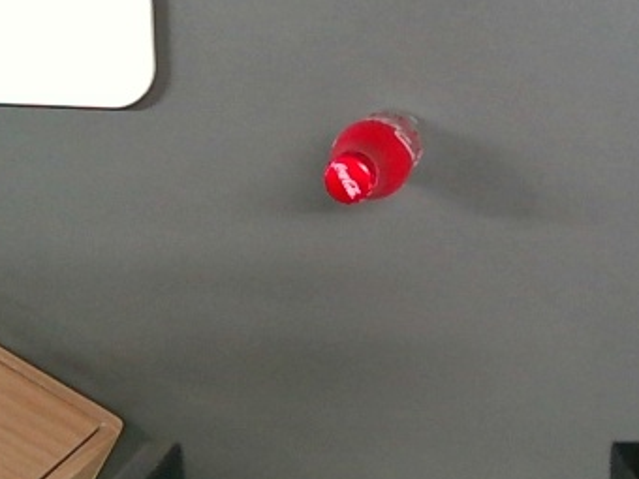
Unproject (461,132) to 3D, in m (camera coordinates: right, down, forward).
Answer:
(0.111, -0.084, 0.558)

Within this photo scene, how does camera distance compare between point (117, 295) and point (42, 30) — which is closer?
point (42, 30)

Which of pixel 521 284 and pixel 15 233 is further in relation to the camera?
pixel 15 233

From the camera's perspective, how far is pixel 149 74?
598 mm

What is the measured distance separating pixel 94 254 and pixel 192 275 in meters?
0.086

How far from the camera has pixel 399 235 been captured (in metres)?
0.590

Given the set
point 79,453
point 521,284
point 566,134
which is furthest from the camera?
point 79,453

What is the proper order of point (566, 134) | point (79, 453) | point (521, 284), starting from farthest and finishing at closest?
point (79, 453) > point (521, 284) > point (566, 134)

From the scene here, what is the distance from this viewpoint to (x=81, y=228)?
2.124ft

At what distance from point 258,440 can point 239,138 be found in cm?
26.9

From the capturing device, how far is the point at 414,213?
1.912 ft

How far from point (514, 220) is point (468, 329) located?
10.0 centimetres

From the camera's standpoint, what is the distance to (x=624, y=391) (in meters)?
0.583

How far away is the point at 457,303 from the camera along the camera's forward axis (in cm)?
59.4

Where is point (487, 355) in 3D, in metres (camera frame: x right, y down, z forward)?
(0.141, 0.098, 0.600)

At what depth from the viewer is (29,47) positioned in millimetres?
613

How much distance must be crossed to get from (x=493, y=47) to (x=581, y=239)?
16.8 centimetres

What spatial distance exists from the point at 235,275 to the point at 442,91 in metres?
0.231

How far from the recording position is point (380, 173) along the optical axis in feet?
1.377

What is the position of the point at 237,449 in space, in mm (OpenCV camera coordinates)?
(-70, 187, 672)

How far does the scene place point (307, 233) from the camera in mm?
606

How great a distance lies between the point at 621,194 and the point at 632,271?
0.213 feet

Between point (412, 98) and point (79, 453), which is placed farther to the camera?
point (79, 453)
